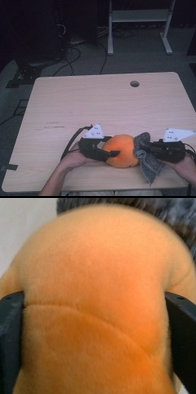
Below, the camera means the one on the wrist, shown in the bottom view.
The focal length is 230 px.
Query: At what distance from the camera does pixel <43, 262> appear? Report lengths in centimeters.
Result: Depth: 8.6 cm.
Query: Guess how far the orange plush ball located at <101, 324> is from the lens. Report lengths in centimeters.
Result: The orange plush ball located at <101, 324> sits about 7.5 cm away.
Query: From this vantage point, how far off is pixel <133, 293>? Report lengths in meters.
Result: Maybe 0.080 m.
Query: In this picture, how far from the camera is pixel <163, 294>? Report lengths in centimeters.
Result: About 9.2 cm.
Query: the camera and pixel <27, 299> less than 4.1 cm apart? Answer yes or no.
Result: No.
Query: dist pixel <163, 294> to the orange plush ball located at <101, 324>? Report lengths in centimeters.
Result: The distance is about 3.0 cm.
